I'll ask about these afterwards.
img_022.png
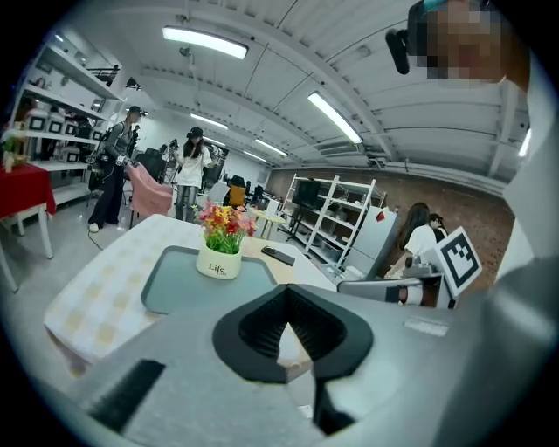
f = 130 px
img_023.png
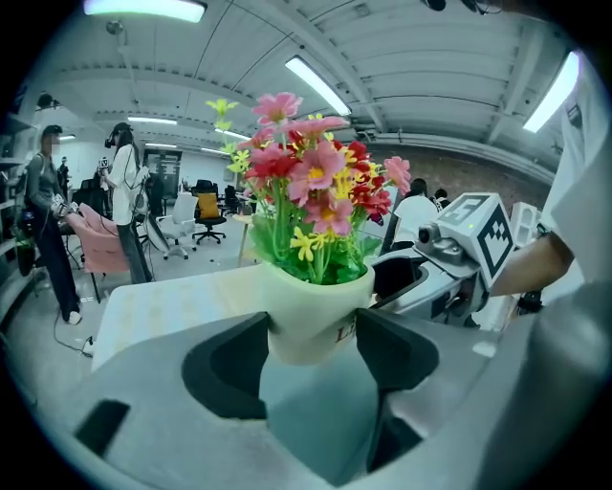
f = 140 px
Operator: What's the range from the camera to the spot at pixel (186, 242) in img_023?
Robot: The image puts the spot at pixel (186, 242) in img_023 at a depth of 6.9 feet.
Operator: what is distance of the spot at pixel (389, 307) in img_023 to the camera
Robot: From the lens, the spot at pixel (389, 307) in img_023 is about 0.3 feet away.
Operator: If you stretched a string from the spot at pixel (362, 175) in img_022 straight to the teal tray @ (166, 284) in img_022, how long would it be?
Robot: The estimated distance from the teal tray @ (166, 284) in img_022 to the spot at pixel (362, 175) in img_022 is 12.9 feet.
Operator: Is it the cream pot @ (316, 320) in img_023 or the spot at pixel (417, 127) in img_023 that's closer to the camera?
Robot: Between the cream pot @ (316, 320) in img_023 and the spot at pixel (417, 127) in img_023, the one more in the foreground is the cream pot @ (316, 320) in img_023.
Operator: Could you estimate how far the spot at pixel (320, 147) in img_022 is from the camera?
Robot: From the lens, the spot at pixel (320, 147) in img_022 is about 11.3 feet away.
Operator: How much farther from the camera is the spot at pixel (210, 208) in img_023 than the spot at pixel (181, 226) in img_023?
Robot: The depth offset of the spot at pixel (210, 208) in img_023 relative to the spot at pixel (181, 226) in img_023 is 2.8 feet.
